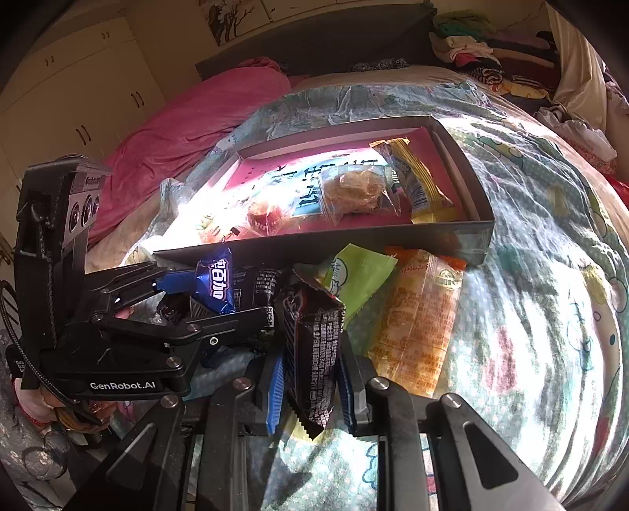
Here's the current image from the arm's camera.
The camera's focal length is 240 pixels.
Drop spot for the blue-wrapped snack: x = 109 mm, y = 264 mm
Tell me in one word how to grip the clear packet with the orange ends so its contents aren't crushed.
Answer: Gently
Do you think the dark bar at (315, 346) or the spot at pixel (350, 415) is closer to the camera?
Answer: spot at pixel (350, 415)
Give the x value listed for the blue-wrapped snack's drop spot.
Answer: The listed x value is 109 mm.
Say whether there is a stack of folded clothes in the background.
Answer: Yes, there is.
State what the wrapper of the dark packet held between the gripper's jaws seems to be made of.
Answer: Thin plastic film
